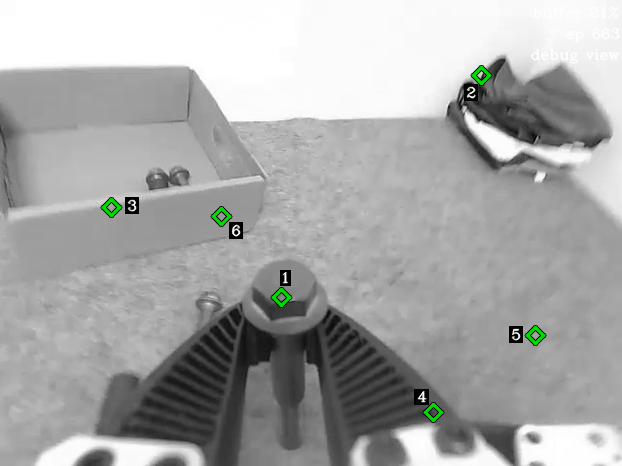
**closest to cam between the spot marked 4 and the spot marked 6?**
spot marked 4

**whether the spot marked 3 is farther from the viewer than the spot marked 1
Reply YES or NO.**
YES

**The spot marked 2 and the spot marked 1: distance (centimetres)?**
67.6

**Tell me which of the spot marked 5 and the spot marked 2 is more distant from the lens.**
spot marked 2

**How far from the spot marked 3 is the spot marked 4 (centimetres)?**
28.7

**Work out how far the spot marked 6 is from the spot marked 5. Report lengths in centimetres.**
32.1

